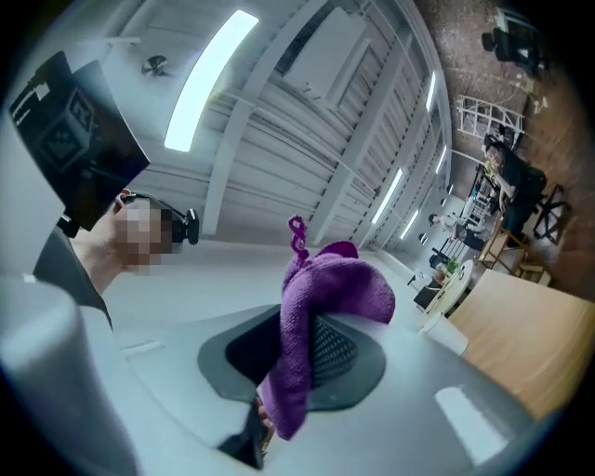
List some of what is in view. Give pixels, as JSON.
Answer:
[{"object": "cloth", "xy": [321, 308]}]

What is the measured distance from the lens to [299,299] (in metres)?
0.088

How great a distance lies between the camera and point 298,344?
81 mm
